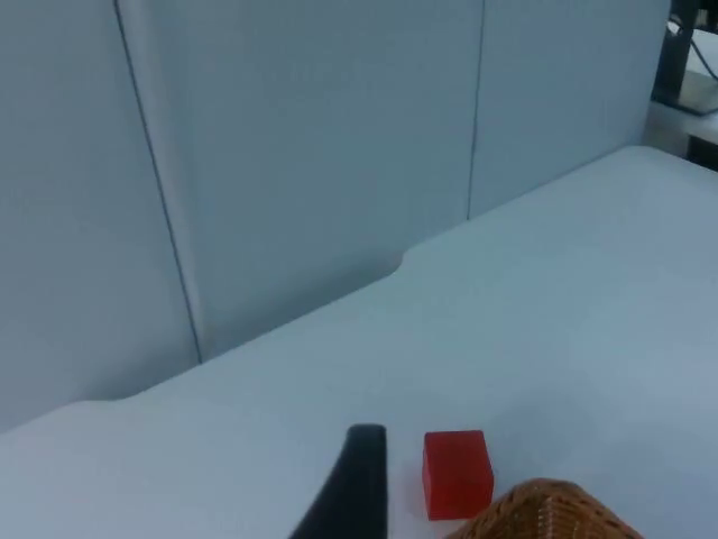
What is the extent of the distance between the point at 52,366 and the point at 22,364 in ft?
0.085

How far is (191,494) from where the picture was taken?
0.577 metres

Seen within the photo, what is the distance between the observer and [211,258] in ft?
2.246

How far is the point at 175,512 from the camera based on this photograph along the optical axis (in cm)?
56.3

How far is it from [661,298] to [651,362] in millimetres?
117

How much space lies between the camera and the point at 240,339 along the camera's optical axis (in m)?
0.765

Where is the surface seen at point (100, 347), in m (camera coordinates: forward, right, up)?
(0.656, -0.249, -0.061)

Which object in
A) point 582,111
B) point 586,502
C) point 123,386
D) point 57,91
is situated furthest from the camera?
point 582,111

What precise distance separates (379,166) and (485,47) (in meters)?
0.184

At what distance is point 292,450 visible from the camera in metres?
0.612

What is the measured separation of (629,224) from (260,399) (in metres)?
0.550

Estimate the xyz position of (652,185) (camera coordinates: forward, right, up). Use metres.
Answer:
(1.001, 0.417, 0.140)

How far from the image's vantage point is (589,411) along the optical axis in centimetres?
64.4

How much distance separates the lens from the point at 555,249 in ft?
2.848

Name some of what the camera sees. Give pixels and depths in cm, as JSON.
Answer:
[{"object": "basket", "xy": [550, 515], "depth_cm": 48.9}, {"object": "red cube", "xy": [457, 473], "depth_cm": 52.7}]

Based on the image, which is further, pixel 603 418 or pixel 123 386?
pixel 123 386

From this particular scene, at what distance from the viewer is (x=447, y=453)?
1.781 ft

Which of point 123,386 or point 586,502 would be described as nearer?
point 586,502
